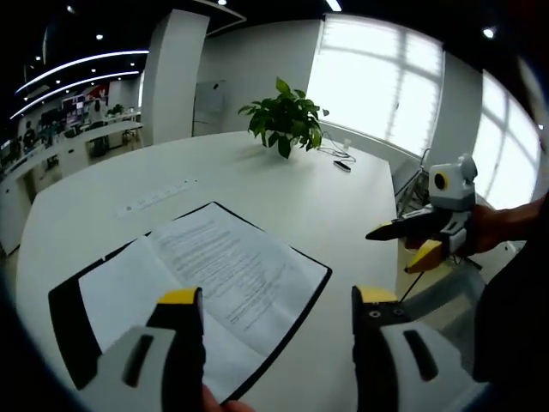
closer to camera (the folder seen at 223,275 vs the surface at 334,212):
the folder seen at 223,275
the surface at 223,264 depth from viewpoint:
27.4 centimetres
range to the surface at 334,118:
212.0 centimetres
